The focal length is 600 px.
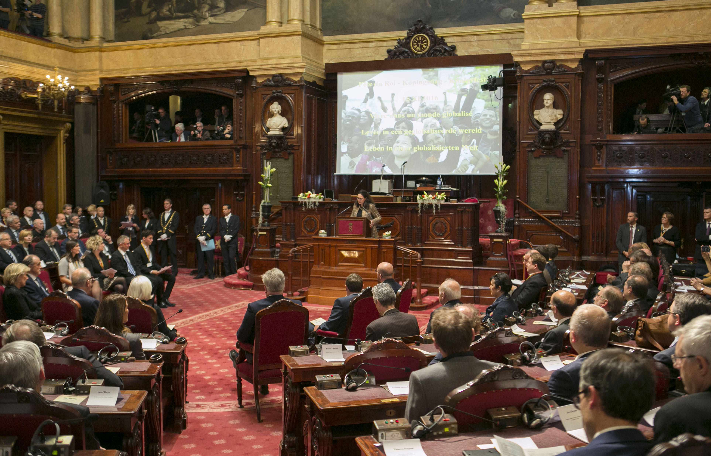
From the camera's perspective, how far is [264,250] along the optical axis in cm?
1140

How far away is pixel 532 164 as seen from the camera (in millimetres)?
11734

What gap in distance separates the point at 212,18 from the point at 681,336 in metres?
13.7

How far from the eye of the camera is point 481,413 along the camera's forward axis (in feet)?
8.32

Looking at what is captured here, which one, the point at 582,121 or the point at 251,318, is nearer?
the point at 251,318

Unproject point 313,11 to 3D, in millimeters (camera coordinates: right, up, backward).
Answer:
(-956, 4893, -13508)

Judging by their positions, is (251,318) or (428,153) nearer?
(251,318)

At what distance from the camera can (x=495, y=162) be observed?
40.6ft

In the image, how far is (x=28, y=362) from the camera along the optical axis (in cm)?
245

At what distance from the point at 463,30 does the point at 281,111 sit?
14.1 ft

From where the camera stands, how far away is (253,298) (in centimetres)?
1004

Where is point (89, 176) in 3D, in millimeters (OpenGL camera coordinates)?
(-6311, 1218, -14156)

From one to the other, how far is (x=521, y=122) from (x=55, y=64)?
10477 mm

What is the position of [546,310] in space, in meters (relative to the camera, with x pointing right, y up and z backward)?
(1.99, -0.86, -6.24)

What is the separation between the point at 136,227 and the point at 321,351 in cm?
983

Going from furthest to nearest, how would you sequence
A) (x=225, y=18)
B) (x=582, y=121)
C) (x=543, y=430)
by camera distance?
(x=225, y=18) → (x=582, y=121) → (x=543, y=430)

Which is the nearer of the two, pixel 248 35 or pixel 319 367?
pixel 319 367

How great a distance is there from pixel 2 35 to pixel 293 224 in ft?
23.9

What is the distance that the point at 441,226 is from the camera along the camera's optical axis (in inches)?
411

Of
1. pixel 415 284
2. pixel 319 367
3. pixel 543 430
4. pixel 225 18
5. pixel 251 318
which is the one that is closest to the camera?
pixel 543 430

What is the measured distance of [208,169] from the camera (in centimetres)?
1359

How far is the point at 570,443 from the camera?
2.36m

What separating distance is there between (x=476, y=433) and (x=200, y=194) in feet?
42.0
